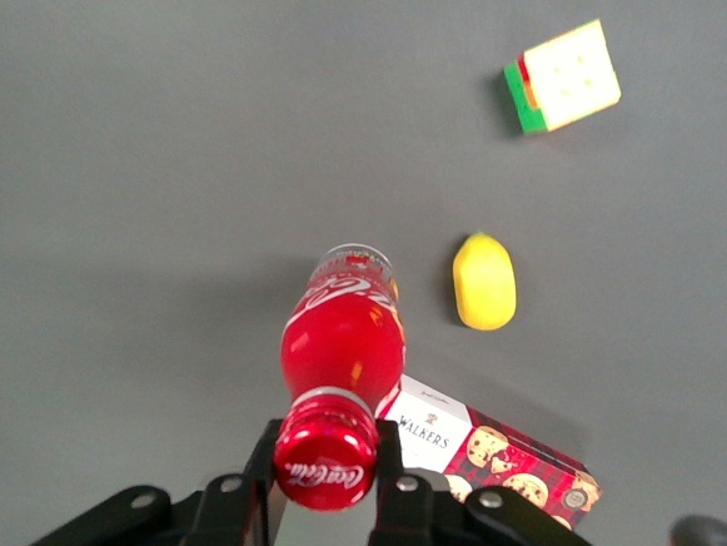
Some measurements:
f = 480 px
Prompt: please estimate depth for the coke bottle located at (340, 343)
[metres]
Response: 0.167

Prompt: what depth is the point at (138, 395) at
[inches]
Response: 18.2

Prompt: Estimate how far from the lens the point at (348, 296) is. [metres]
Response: 0.189

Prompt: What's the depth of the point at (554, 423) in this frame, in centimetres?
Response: 47.7

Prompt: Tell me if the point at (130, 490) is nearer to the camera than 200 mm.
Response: yes

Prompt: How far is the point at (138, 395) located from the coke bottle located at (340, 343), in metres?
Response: 0.377

